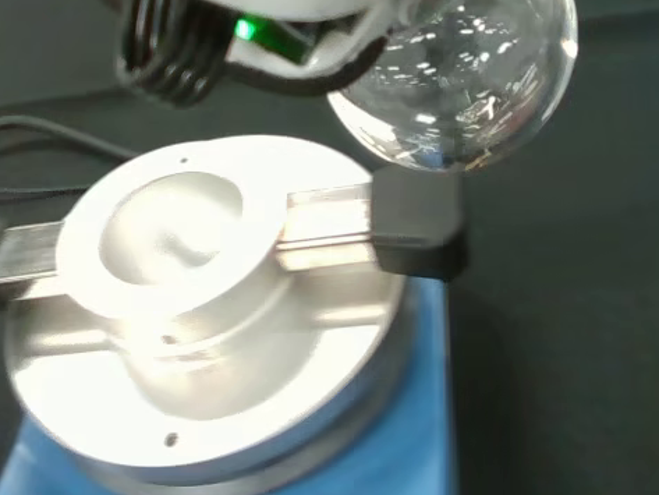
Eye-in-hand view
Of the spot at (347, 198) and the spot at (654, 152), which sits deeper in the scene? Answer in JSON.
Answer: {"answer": "spot at (654, 152)"}
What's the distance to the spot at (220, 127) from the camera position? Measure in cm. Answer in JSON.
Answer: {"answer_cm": 49.5}
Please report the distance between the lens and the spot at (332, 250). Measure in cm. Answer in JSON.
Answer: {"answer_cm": 27.3}
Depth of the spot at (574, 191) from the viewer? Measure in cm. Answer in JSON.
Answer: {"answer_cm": 40.7}
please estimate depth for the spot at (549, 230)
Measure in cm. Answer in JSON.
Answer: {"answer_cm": 39.5}
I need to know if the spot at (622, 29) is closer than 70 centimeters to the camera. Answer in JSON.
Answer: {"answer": true}
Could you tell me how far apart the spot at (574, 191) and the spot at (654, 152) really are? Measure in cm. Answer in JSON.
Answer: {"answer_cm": 4.5}
